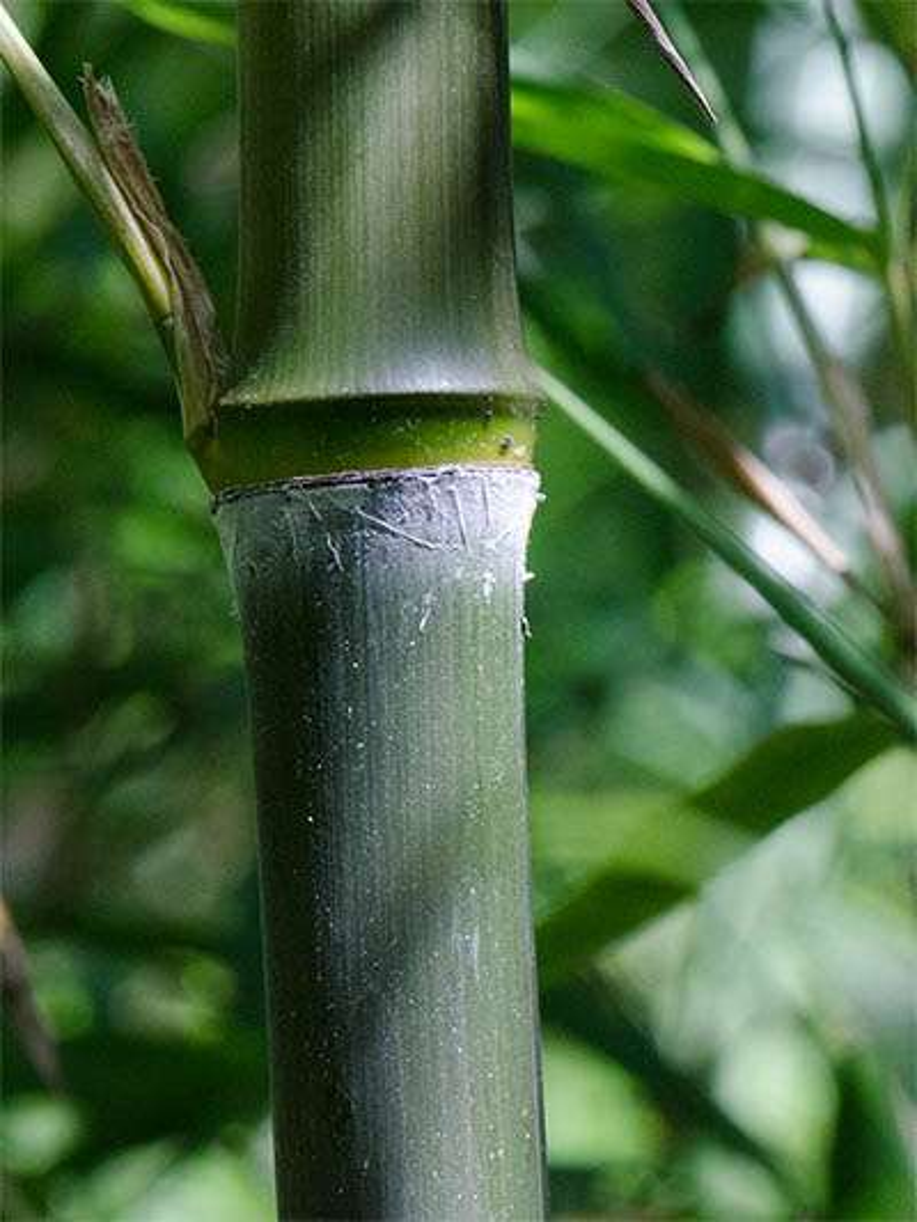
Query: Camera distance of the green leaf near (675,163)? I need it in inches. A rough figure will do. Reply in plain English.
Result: Seen from the camera, the green leaf near (675,163) lies at a depth of 21 in.
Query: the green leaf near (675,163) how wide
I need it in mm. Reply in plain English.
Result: The green leaf near (675,163) is approximately 11 mm in width.
